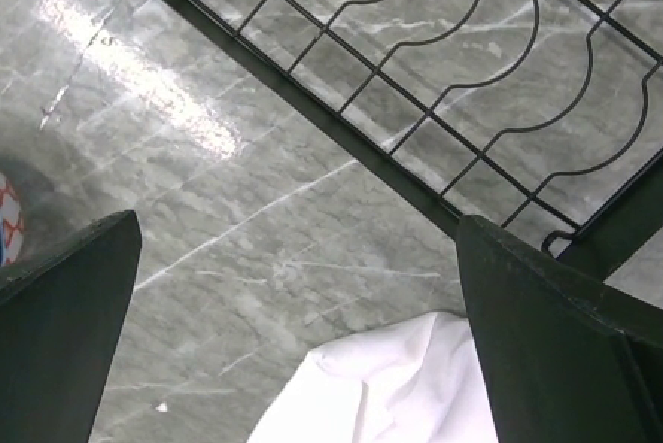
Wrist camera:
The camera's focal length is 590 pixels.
Input: whats the distance gripper tips -> the white cloth at (379, 428)
[mm]
Output: 261
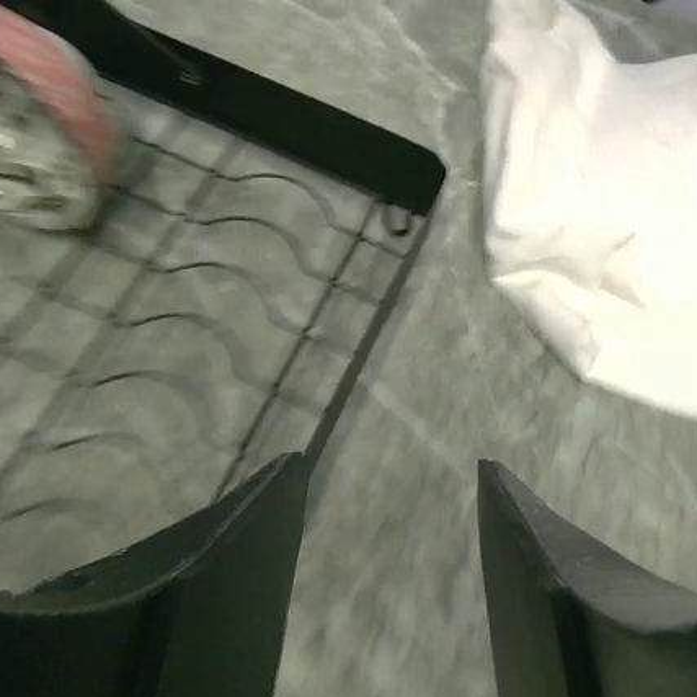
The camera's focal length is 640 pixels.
Input: whats the distance gripper tips -> the white cloth at (673, 199)
[mm]
Output: 366
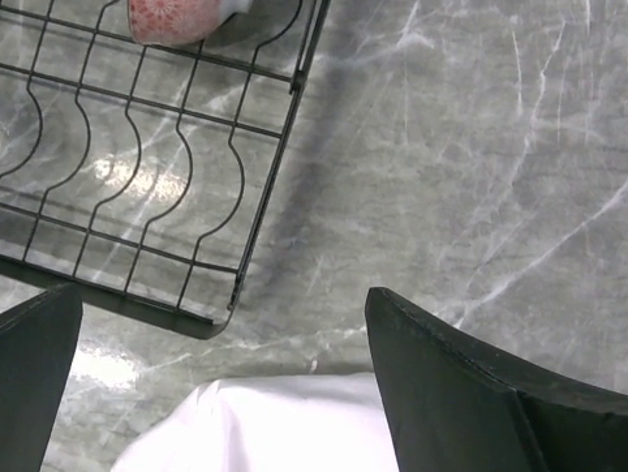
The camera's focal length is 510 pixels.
Input: whats the distance gripper tips -> the white cloth at (278, 462)
[mm]
Output: 217
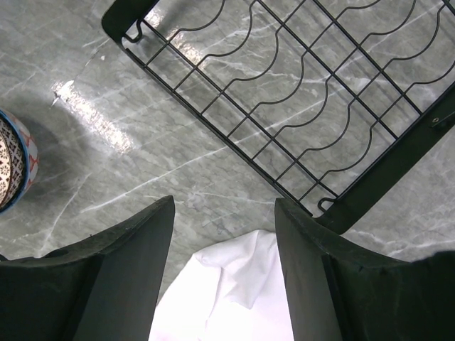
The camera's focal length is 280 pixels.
Input: whats the distance gripper tips -> the white cloth at (226, 296)
[mm]
Output: 238
